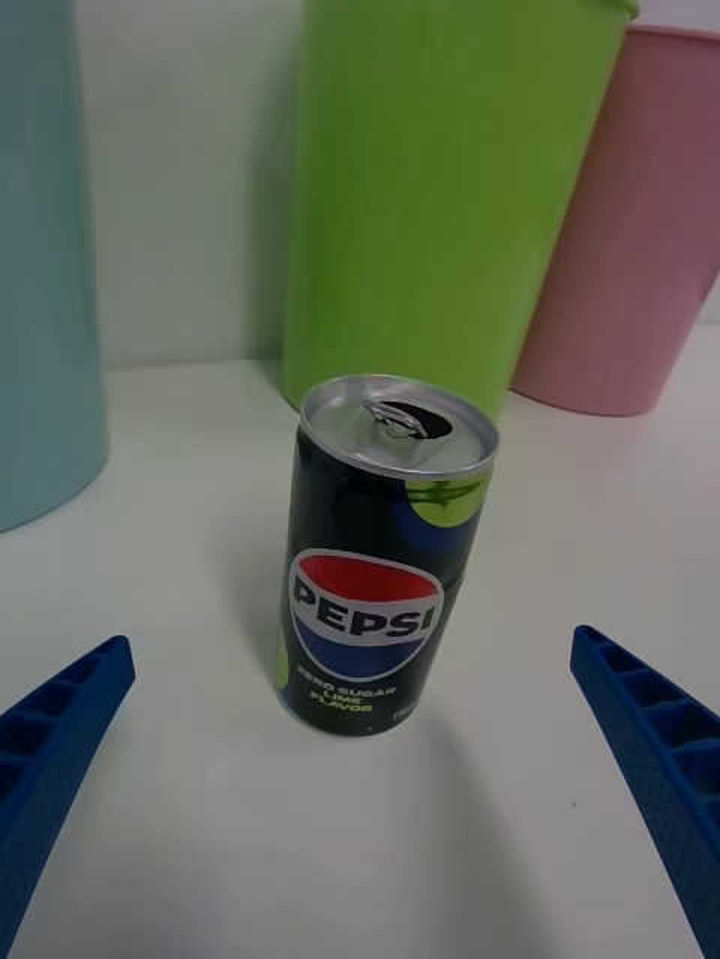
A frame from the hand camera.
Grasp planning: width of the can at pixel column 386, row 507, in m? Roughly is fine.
around 0.05 m
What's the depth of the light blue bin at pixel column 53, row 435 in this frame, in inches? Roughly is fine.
around 10 in
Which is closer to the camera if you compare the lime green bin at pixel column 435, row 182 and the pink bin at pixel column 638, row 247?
the lime green bin
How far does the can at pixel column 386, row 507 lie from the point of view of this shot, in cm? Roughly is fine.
around 14 cm
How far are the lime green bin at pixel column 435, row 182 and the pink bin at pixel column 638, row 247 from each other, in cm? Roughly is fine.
around 17 cm
